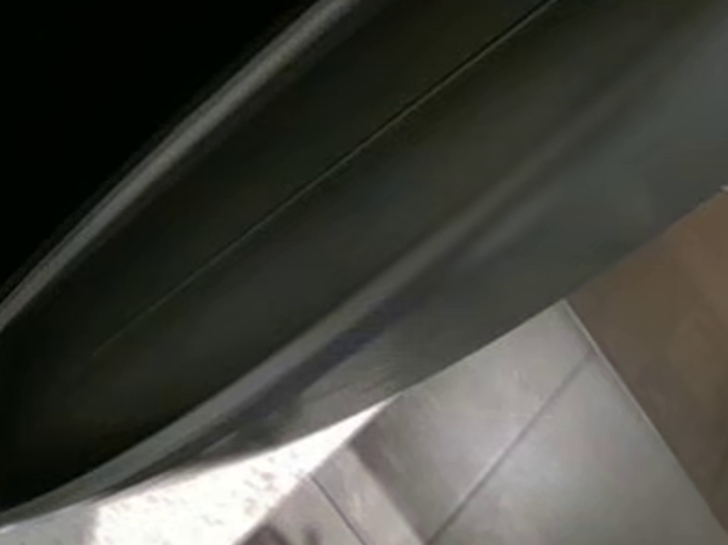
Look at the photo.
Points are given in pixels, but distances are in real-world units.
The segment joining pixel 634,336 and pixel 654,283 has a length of 0.1 m.
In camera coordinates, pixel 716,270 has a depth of 1.8 m.
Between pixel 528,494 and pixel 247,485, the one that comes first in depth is pixel 247,485.
